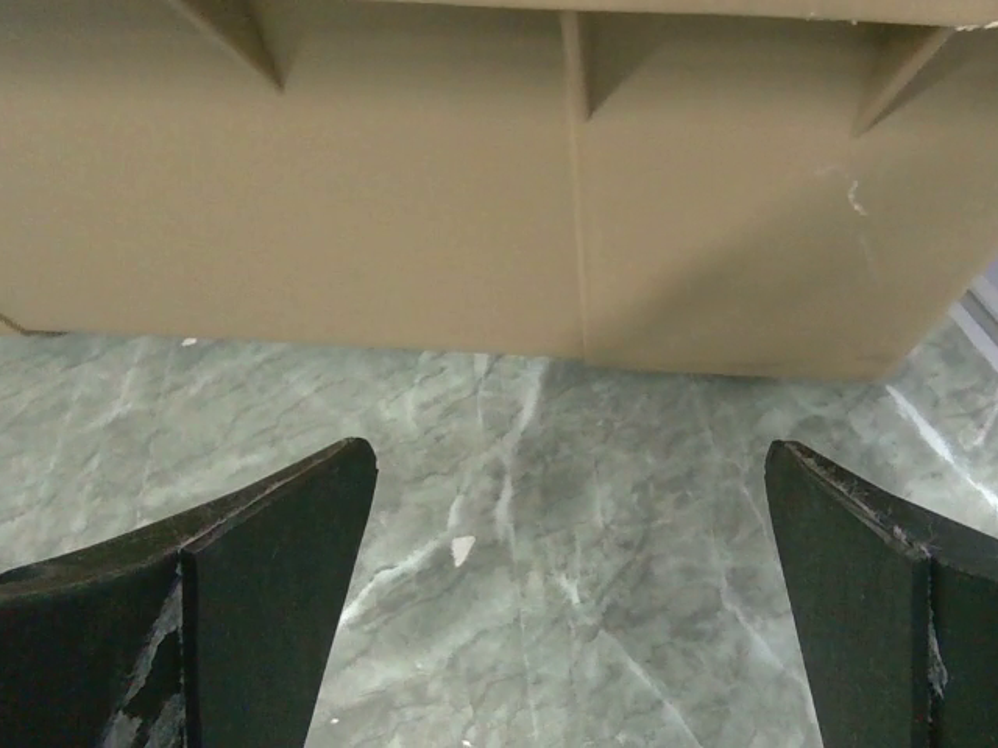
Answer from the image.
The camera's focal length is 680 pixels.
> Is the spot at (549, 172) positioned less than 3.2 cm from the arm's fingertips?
no
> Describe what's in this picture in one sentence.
Two dark gripper fingers are spread apart over a grey-green marbled surface, facing a tan cardboard-like panel with triangular supports under its top ledge.
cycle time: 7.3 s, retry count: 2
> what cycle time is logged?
The logged cycle time is 7.3 s.
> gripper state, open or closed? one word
Open
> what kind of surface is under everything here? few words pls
Grey-green marble-look surface with white veins
